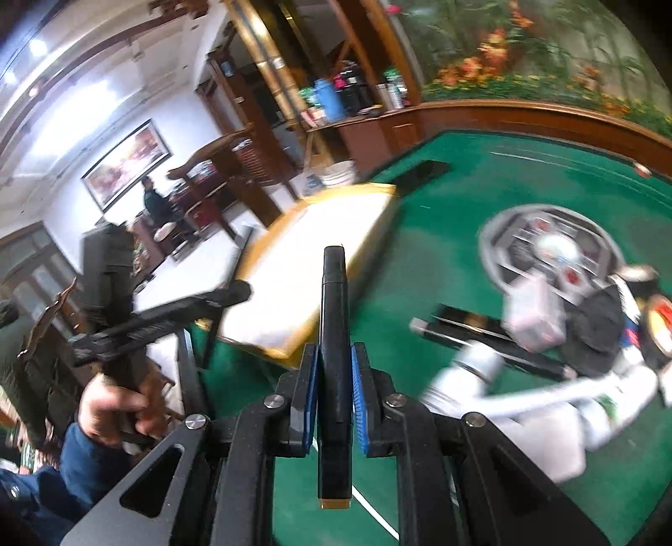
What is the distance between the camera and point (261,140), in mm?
3187 millimetres
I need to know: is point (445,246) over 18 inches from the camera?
no
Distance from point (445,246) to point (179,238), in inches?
157.8 inches
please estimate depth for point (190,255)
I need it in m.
3.188 metres
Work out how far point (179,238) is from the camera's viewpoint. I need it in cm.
336.3 centimetres
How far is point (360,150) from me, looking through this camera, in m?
1.615 metres
